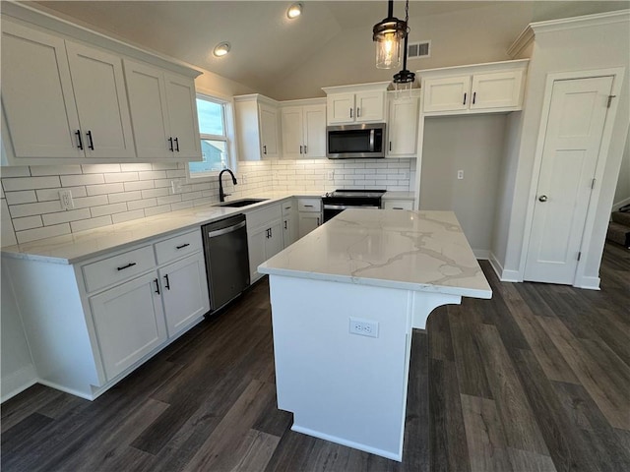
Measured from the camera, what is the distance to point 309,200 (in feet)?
14.5

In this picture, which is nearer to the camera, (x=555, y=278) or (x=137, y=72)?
(x=137, y=72)

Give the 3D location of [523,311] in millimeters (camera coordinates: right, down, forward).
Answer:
(1962, 710, 2918)

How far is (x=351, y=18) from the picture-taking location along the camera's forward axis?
12.8ft

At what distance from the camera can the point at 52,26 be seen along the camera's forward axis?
176 centimetres

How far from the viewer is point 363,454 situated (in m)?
1.54

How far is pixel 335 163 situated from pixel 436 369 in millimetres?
3311

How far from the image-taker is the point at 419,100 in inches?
152

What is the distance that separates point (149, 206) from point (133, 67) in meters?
1.14

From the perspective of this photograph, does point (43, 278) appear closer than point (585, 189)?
Yes

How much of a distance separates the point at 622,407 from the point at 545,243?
6.53ft

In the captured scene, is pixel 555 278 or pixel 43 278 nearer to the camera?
pixel 43 278

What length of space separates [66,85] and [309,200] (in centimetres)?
294

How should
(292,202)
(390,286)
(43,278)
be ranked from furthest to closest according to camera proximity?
(292,202) > (43,278) > (390,286)

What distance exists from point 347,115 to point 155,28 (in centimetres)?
233

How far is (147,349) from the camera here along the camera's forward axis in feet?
7.16

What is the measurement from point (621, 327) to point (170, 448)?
3487 mm

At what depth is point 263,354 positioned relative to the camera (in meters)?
2.33

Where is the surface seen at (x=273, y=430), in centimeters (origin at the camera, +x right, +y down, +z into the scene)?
(-23, 106, 169)

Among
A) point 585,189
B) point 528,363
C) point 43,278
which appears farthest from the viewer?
point 585,189

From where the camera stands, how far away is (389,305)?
1.32 metres

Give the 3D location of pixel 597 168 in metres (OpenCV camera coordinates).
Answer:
(2.80, -0.67, 3.08)

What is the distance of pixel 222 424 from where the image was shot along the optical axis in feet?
5.68
